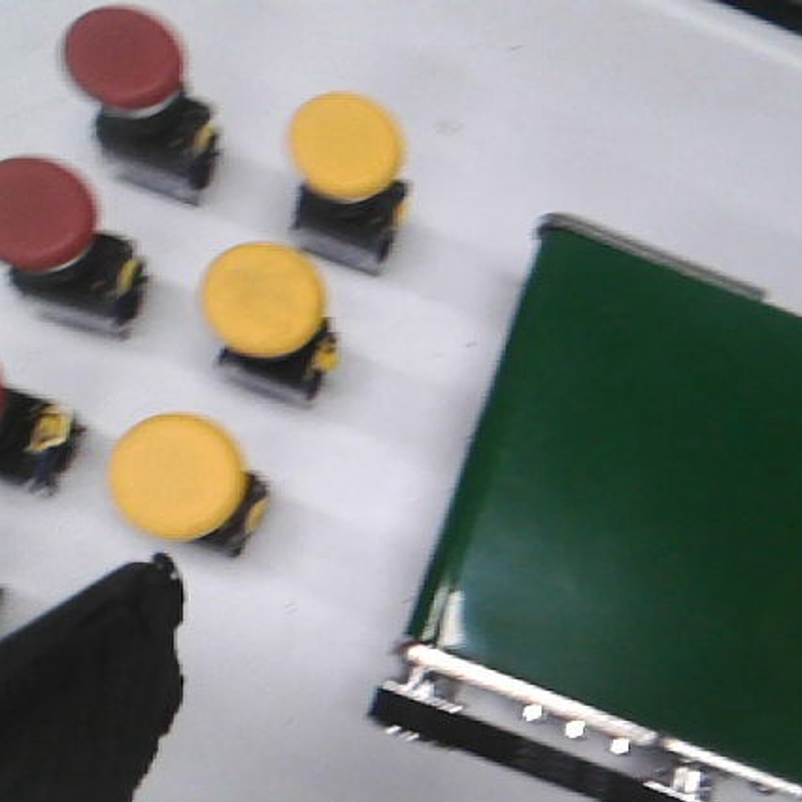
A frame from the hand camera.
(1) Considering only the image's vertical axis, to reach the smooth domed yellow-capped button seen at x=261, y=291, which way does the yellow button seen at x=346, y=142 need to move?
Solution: down
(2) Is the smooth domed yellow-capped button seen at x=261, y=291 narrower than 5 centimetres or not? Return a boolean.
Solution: true
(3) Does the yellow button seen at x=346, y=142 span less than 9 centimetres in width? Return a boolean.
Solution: true
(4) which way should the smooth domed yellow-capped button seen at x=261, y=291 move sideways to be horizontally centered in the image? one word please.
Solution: right
